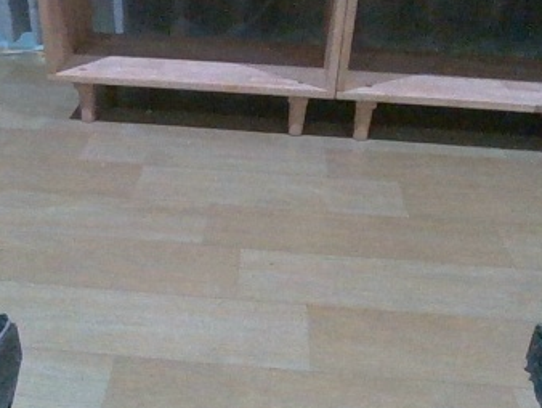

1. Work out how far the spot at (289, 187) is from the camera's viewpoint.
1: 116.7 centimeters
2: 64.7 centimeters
1
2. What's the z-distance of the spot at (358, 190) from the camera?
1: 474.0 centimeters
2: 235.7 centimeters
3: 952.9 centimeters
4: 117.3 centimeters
4
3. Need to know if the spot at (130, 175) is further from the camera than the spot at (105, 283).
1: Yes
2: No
1
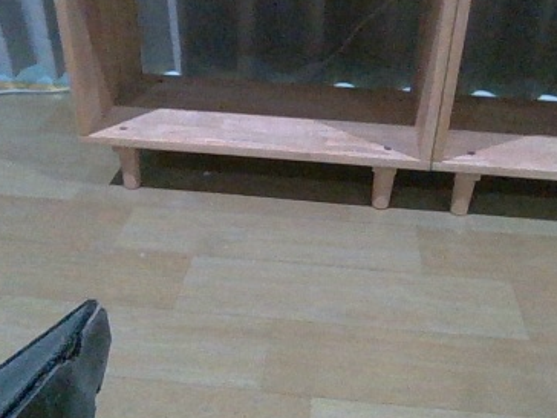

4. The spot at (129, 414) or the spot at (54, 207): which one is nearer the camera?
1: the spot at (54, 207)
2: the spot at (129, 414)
2
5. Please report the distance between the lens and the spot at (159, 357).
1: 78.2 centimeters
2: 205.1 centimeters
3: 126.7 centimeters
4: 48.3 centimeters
1
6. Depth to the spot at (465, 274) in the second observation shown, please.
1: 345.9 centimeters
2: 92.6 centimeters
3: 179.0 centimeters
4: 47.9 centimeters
2
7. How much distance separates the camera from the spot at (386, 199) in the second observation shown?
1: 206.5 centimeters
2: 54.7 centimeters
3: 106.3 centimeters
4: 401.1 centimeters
3
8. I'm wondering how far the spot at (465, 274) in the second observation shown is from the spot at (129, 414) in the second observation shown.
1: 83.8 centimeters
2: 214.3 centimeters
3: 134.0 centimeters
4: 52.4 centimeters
4
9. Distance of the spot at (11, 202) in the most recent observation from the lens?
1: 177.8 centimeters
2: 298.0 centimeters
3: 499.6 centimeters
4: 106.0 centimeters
4
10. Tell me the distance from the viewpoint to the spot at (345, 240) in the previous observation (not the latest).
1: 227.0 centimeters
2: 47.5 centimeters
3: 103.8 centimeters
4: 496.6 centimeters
3
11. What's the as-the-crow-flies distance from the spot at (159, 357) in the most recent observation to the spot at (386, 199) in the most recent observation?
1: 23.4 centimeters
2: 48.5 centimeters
2
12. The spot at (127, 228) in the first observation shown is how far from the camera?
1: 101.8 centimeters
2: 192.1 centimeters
1
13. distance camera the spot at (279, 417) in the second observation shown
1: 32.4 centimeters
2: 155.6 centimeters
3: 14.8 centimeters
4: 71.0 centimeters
4
